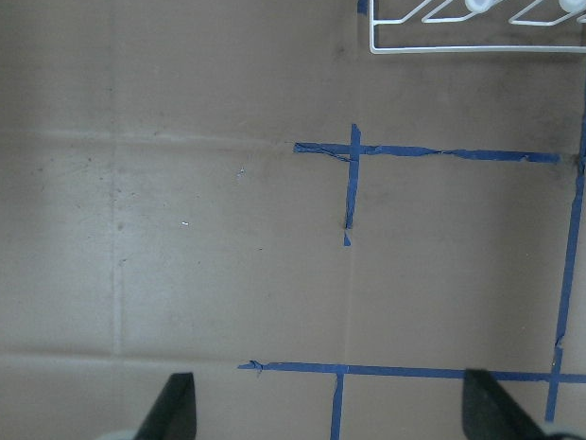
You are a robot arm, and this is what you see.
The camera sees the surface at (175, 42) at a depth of 44.7 cm.
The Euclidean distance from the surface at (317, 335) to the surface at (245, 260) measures 11.4 cm.
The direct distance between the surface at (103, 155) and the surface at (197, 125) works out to 10.3 cm.
